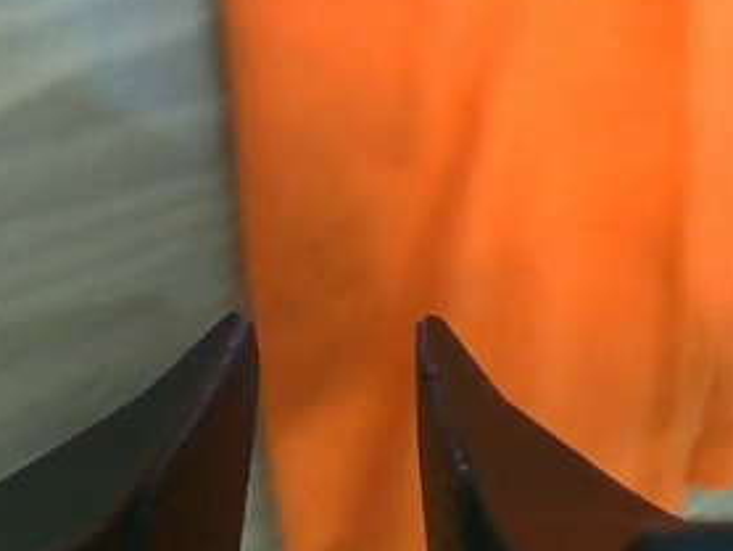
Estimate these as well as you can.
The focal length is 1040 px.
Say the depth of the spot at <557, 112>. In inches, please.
7.3 inches.
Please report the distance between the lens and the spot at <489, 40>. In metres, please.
0.174 metres.
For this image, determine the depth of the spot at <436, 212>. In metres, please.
0.180 metres.
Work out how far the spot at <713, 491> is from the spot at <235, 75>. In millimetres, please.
153 millimetres.
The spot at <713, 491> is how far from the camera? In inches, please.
9.5 inches.
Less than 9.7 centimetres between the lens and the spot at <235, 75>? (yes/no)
No.
